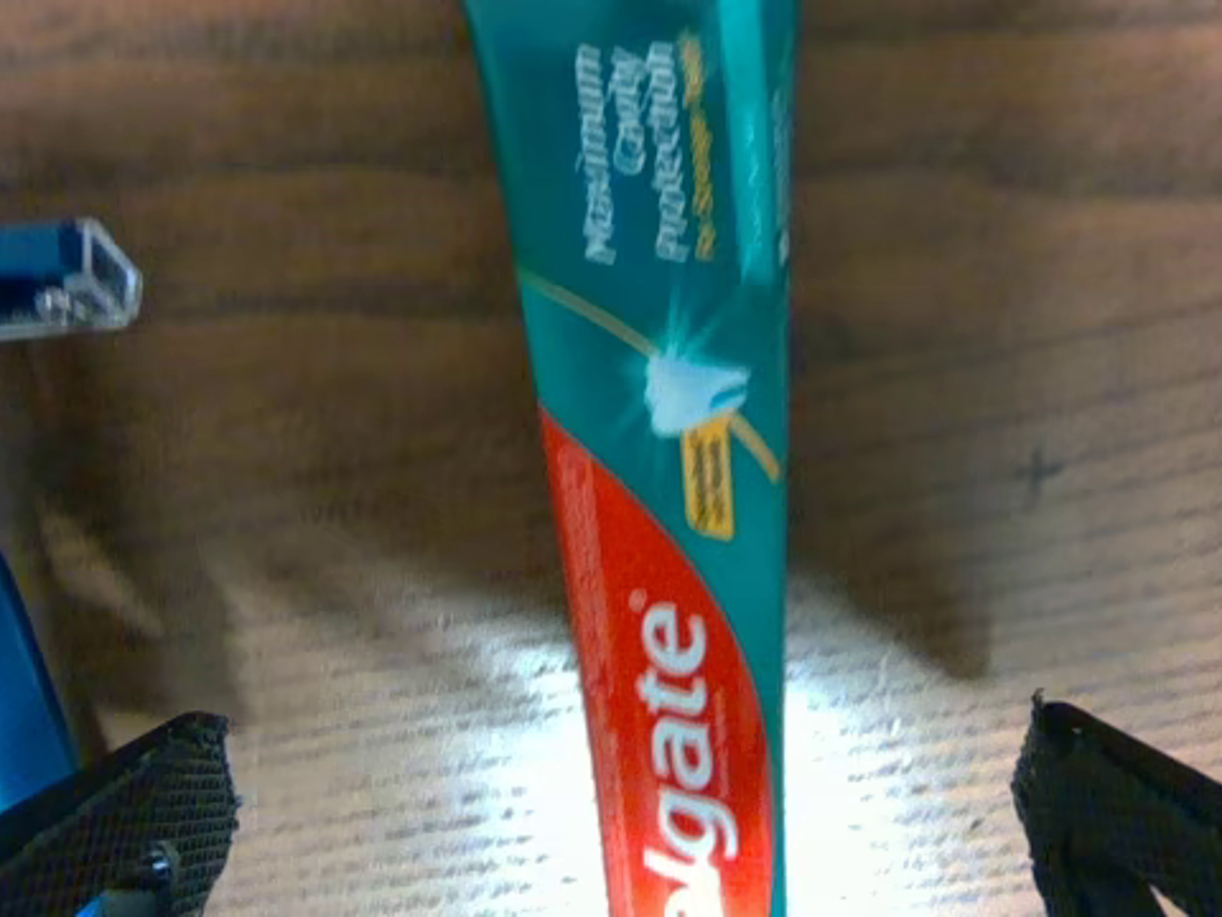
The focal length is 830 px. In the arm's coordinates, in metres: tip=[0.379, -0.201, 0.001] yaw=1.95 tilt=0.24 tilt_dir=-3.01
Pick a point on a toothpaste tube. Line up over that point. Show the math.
Toothpaste tube: pixel (635, 85)
Where the gripper would land: (601, 753)
Error right in the picture: about 0.002 m
Error up in the picture: about 0.070 m
Picture right, in the arm's axes = (cos(yaw), sin(yaw)) = (cos(1.95), sin(1.95)) = (-0.370, 0.929)
Picture up, in the arm's axes = (-sin(yaw), cos(yaw)) = (-0.929, -0.370)
Move = error right * picture right + error up * picture up = 0.002 * (-0.370, 0.929) + 0.070 * (-0.929, -0.370) = (-0.066, -0.024) m
Target = tip + move = (0.379, -0.201) + (-0.066, -0.024) = (0.313, -0.225) m
Distance to move = sqrt((-0.066)^2 + (-0.024)^2) = 0.070 m
Lined up already (within 0.02 m)? 0.070 >= 0.02, so no
